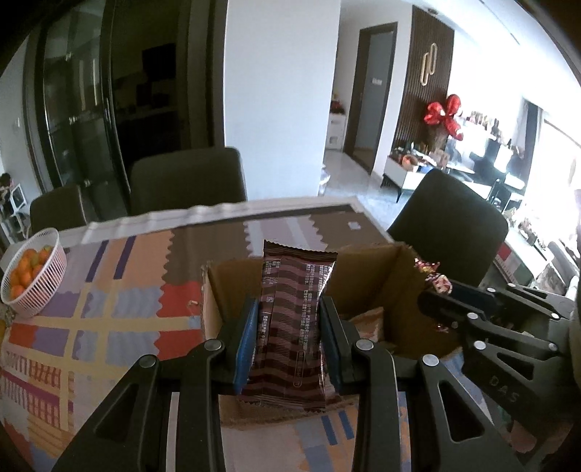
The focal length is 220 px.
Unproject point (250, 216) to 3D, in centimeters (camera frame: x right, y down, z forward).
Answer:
(-8.9, -7.3, 52.2)

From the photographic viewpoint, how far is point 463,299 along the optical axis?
4.70 inches

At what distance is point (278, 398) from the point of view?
0.086m

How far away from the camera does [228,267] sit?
208mm

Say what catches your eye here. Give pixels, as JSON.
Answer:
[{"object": "white slatted basket", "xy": [55, 280]}]

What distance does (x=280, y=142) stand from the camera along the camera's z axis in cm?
119.0

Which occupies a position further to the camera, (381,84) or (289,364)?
(381,84)

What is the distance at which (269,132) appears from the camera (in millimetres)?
1136

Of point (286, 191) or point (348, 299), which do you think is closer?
point (348, 299)

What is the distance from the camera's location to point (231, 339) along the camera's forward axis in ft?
0.261

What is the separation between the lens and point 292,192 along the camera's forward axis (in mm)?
1439

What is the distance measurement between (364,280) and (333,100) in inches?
144.37

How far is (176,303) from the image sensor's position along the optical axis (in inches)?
12.94

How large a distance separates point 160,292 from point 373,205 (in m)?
2.104

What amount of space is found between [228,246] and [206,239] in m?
0.057

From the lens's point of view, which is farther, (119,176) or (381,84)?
(381,84)

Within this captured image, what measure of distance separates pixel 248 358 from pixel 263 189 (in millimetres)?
1364

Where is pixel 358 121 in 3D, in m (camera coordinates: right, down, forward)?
(1.092, -1.937, 2.941)
